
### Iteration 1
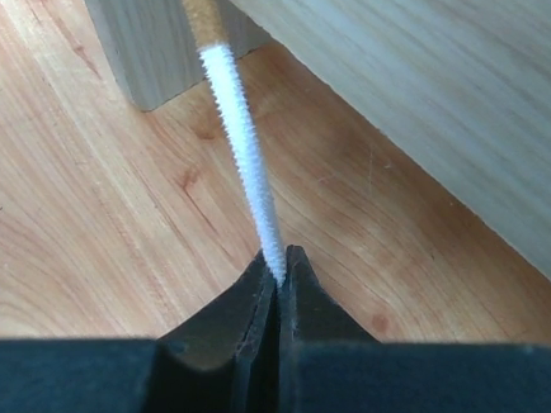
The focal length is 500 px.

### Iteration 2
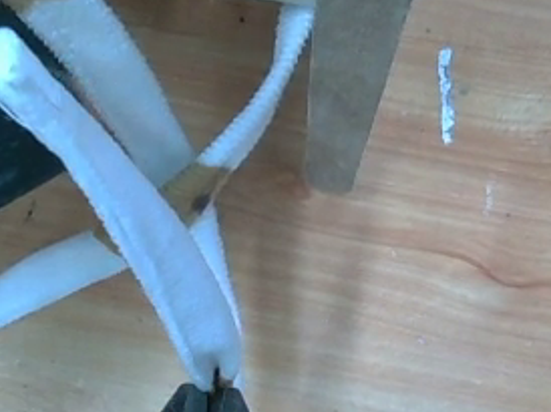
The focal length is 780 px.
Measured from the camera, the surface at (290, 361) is 0.200 m away.
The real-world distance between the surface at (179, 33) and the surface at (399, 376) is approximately 0.110 m.
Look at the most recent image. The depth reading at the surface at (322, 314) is 0.203 m.
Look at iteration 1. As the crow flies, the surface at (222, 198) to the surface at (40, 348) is 0.133 m.
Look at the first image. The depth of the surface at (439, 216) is 0.164 m.
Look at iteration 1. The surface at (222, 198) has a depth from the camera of 0.167 m.
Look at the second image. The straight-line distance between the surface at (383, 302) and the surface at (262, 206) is 0.041 m.
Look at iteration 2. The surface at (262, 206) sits 0.209 m from the camera.
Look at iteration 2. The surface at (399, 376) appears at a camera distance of 0.199 m.
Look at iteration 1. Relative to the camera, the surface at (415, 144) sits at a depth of 0.084 m.
